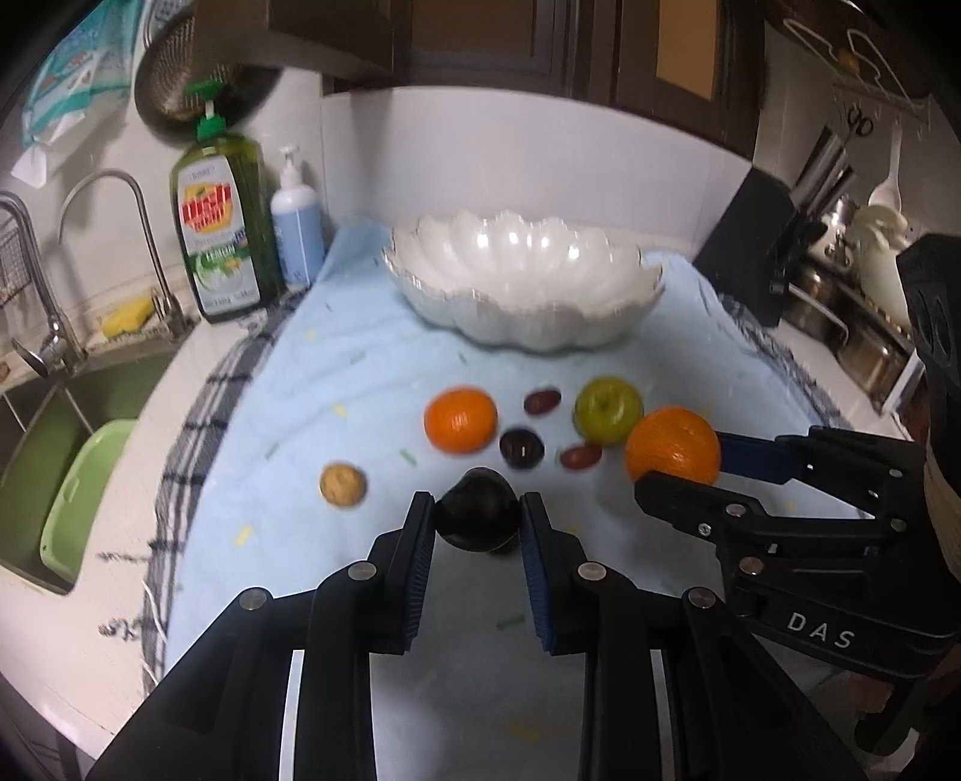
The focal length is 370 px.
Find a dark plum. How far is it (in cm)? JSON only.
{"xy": [478, 511], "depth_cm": 11.2}
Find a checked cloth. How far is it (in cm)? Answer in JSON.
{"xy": [199, 421], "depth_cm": 23.9}
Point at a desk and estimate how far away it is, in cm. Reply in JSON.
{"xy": [199, 355], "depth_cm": 31.4}
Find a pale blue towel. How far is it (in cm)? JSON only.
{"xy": [361, 373], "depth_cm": 28.6}
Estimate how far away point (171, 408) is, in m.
0.252
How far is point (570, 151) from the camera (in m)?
0.402
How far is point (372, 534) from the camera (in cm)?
18.8
